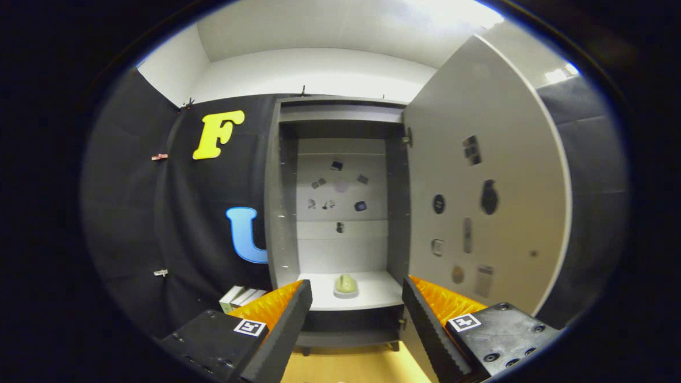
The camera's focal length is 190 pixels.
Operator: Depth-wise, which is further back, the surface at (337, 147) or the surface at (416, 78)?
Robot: The surface at (416, 78).
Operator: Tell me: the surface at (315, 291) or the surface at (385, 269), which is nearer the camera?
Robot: The surface at (315, 291).
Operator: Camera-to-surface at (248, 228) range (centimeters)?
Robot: 72.7 cm.
